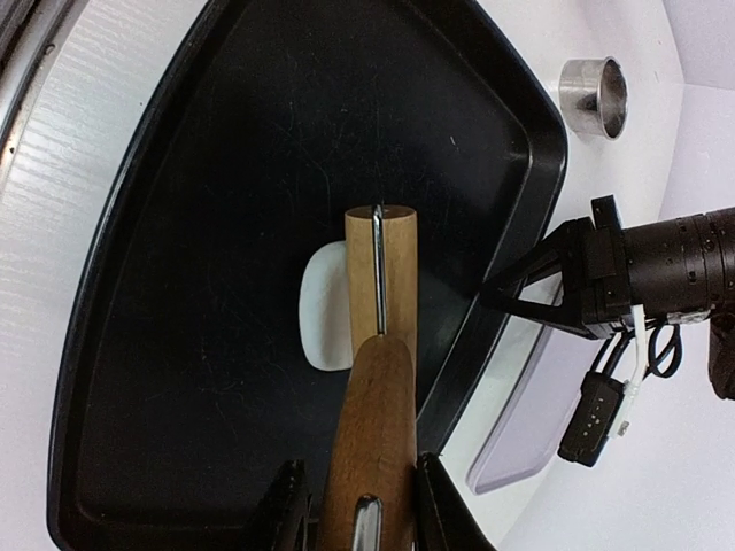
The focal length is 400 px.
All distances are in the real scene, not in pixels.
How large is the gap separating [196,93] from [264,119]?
0.031m

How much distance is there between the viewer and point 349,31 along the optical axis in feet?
0.521

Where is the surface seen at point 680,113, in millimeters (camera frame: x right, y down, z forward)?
(587, -299, 513)

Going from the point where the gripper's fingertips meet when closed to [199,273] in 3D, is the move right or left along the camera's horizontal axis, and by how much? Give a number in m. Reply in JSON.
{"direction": "left", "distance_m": 0.066}

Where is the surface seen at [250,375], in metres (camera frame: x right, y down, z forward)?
(-0.053, 0.048, 0.183)

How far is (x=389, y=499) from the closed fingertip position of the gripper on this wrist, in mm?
20

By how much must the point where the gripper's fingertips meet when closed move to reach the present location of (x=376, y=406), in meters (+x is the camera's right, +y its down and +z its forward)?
(0.005, -0.017, 0.010)

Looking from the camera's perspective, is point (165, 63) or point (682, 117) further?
point (682, 117)

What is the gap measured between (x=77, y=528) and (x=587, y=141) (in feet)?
1.522

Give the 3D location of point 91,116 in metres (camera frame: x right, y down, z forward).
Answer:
(-0.097, -0.058, 0.113)

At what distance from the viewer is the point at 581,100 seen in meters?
0.252

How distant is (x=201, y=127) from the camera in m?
0.138

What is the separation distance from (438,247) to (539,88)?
12.4cm

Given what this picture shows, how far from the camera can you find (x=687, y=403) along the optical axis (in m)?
0.432

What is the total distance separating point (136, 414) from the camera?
0.153 metres

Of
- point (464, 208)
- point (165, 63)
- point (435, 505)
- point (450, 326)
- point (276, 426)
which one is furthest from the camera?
point (450, 326)

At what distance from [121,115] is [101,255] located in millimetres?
53

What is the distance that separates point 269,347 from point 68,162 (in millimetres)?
121

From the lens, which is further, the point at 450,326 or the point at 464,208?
the point at 450,326

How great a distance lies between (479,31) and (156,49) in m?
0.164

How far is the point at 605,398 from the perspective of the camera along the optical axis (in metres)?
0.179

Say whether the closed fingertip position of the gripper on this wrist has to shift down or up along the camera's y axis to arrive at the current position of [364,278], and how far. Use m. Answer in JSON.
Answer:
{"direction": "up", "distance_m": 0.051}

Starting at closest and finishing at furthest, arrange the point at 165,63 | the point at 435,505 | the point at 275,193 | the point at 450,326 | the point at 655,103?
the point at 435,505 < the point at 165,63 < the point at 275,193 < the point at 450,326 < the point at 655,103

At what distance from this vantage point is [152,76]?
0.396 feet

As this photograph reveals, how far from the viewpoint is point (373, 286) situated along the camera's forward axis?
150 mm

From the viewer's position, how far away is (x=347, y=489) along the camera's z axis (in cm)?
7.8

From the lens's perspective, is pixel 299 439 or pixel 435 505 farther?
pixel 299 439
